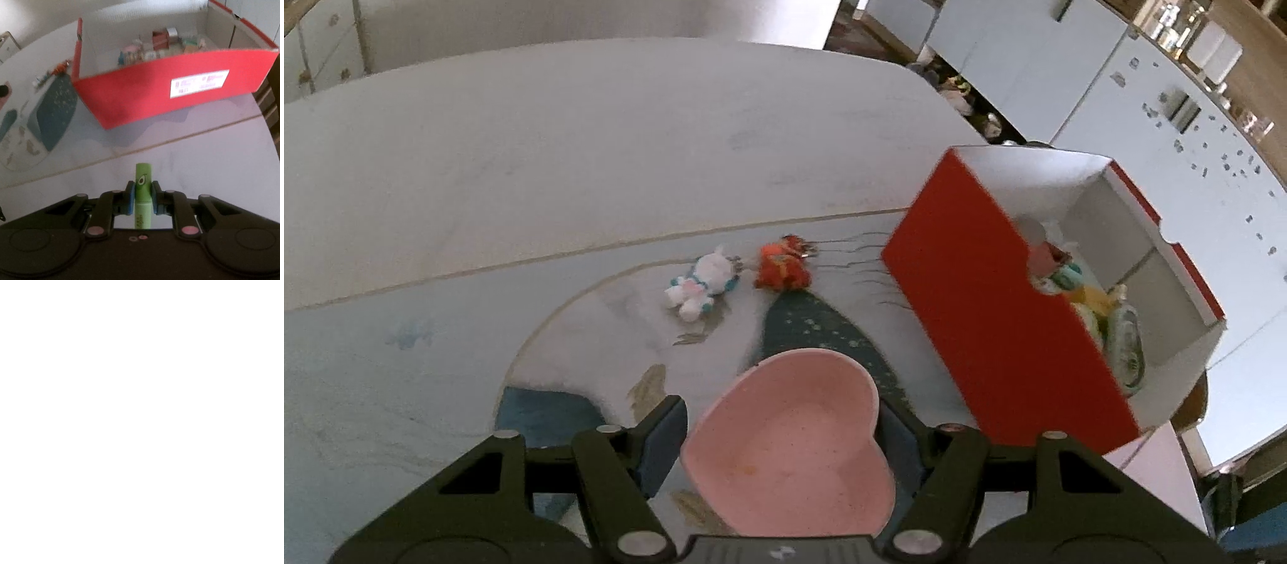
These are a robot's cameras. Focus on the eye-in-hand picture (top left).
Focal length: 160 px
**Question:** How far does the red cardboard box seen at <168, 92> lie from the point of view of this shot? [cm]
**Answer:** 17.9

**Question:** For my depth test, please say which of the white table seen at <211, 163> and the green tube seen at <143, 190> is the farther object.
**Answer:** white table

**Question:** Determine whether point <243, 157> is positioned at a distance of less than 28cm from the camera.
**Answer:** Yes

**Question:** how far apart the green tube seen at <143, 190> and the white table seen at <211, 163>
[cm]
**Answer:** 11.4

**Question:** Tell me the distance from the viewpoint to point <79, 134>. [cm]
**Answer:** 23.1

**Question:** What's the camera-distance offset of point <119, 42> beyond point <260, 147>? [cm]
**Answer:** 8.7

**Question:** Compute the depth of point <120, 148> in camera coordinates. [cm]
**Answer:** 21.4

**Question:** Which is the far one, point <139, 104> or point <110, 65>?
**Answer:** point <110, 65>

